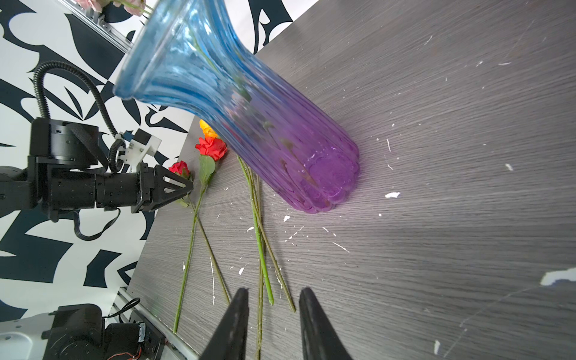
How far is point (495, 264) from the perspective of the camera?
141mm

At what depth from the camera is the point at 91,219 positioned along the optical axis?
0.624m

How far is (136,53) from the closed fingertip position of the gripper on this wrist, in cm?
13.0

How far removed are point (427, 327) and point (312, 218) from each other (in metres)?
0.140

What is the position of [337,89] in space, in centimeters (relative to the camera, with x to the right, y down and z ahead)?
(9.8, -13.9, 32.0)

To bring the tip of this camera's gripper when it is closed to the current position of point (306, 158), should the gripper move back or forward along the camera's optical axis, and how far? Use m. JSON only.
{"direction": "forward", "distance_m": 0.089}

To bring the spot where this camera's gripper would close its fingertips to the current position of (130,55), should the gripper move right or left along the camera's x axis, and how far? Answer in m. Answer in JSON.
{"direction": "left", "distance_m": 0.071}

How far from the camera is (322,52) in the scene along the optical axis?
0.390 metres

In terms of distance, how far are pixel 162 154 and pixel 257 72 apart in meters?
0.783

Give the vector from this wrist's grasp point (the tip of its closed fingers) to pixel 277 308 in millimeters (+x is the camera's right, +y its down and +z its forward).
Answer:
(3, 91, 147)

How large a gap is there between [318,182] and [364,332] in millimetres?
130

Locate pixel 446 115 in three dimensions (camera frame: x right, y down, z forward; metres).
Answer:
(0.169, -0.063, 0.199)

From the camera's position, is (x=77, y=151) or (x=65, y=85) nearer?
(x=77, y=151)

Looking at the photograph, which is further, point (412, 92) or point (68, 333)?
point (68, 333)

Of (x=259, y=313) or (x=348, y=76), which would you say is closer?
(x=259, y=313)

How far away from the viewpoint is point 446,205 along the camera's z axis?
171mm

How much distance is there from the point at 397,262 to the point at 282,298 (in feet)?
0.444

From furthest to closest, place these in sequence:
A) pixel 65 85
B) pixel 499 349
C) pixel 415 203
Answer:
pixel 65 85 > pixel 415 203 > pixel 499 349

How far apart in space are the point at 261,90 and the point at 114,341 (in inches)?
19.66

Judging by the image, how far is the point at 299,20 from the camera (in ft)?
1.718

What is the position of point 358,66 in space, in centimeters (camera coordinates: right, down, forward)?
(12.7, -16.7, 30.9)

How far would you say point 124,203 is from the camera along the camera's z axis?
0.354 metres

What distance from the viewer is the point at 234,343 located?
67 mm

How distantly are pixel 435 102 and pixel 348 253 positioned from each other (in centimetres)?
17.5

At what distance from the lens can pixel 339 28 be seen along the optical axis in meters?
0.385

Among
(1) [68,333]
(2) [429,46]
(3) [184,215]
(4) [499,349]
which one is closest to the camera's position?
(4) [499,349]

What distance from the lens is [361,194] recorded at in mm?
226
